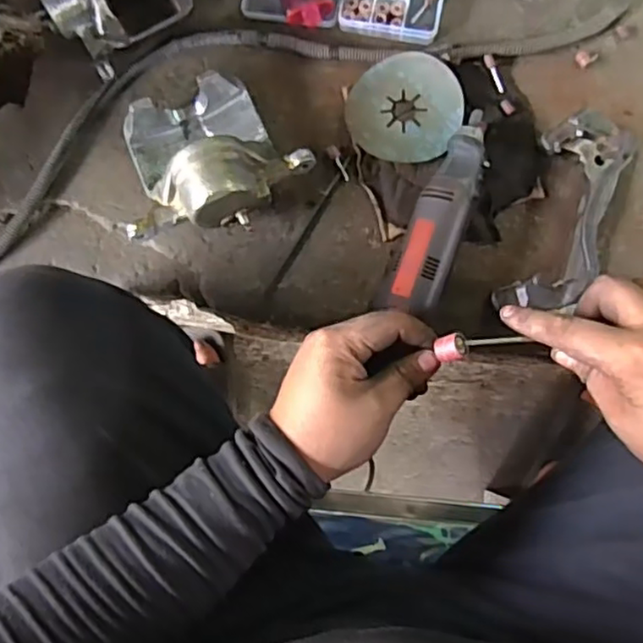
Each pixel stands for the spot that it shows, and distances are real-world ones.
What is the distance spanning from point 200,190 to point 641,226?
1.321ft

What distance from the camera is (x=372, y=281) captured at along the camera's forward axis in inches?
23.31

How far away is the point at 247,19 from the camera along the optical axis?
25.34 inches

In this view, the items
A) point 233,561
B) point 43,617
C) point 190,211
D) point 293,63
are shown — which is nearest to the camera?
point 43,617

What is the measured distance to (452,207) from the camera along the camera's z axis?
1.825 ft

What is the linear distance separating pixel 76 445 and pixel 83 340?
0.06 m

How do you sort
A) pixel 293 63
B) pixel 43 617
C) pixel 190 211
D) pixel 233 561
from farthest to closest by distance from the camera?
pixel 293 63, pixel 190 211, pixel 233 561, pixel 43 617

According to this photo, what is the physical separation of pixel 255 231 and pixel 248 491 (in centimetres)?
32.8

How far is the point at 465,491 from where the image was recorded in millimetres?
785

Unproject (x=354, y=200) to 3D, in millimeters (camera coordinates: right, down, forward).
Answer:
(31, -116, 605)

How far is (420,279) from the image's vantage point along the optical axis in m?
0.55

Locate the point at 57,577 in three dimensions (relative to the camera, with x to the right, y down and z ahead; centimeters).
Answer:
(-12.7, 12.3, 30.5)

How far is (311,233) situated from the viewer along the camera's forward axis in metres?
0.60

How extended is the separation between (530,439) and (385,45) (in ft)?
1.61

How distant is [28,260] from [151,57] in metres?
0.23

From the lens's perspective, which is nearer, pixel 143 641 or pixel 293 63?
pixel 143 641

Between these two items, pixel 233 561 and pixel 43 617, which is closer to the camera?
pixel 43 617

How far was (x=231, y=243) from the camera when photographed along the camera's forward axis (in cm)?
60.3

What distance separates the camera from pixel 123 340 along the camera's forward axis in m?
0.38

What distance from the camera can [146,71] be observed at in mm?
627

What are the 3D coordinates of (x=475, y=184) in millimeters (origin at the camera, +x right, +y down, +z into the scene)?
(133, -120, 556)

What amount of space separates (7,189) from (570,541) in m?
0.58

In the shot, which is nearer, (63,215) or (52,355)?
(52,355)
